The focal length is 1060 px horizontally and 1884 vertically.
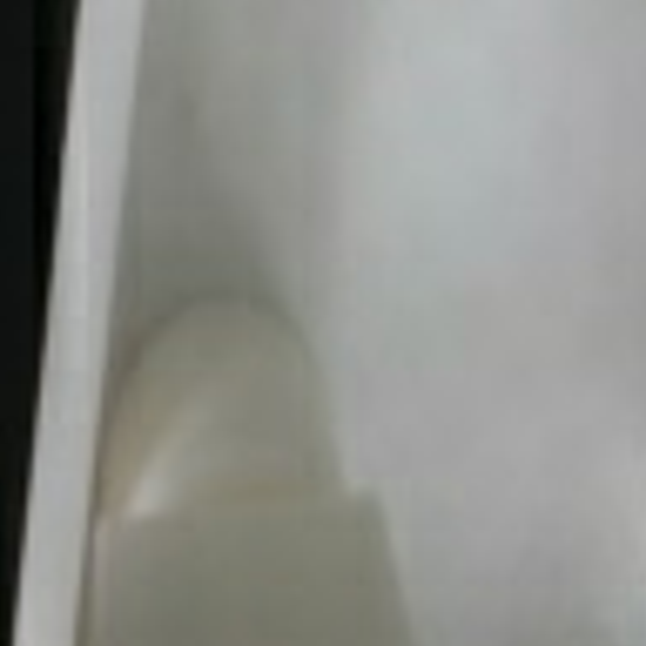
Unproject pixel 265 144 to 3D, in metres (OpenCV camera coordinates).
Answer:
(-0.008, -0.013, 0.141)

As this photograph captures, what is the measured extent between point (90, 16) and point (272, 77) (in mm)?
33

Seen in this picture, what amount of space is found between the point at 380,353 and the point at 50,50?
0.051m

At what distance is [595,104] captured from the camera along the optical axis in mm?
146

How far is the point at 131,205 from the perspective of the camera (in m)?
0.140

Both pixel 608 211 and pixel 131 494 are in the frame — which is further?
pixel 608 211

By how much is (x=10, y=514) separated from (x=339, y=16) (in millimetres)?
60

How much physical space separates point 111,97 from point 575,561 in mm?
84

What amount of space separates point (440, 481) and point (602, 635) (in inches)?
1.16

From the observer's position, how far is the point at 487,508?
0.157 m

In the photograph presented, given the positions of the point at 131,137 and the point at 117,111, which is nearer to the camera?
the point at 117,111

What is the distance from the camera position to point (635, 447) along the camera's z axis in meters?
0.159

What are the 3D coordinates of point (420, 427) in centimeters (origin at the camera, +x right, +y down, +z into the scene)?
(1.4, 0.8, 15.3)

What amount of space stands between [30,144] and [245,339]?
0.105 ft

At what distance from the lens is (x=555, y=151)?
0.147 m

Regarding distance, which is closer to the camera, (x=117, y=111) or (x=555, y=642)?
(x=117, y=111)

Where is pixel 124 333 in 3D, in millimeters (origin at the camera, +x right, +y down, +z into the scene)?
(-27, 1, 143)

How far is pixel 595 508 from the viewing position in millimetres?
160

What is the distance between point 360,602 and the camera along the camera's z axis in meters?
0.104

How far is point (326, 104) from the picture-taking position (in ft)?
0.461

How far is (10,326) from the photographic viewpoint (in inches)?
5.62

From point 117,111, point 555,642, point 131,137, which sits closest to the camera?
point 117,111

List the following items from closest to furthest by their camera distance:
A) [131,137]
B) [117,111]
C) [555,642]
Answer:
[117,111] < [131,137] < [555,642]
